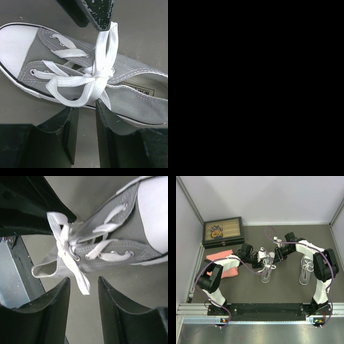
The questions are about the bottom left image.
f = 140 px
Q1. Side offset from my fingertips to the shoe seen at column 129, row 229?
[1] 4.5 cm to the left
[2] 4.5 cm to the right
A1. 2

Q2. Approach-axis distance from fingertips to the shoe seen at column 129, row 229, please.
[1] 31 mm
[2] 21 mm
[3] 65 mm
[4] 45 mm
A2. 1

